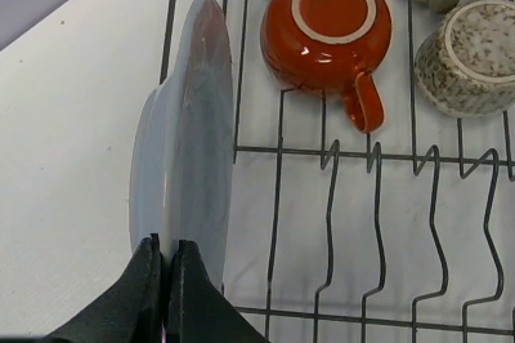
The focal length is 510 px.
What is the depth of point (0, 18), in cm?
38.6
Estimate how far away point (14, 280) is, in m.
0.36
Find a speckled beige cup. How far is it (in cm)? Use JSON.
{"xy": [487, 50], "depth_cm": 31.0}
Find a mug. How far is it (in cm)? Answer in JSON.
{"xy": [327, 22], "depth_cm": 30.4}
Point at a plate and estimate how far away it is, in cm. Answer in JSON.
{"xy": [198, 147], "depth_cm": 17.9}
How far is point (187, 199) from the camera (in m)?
0.17
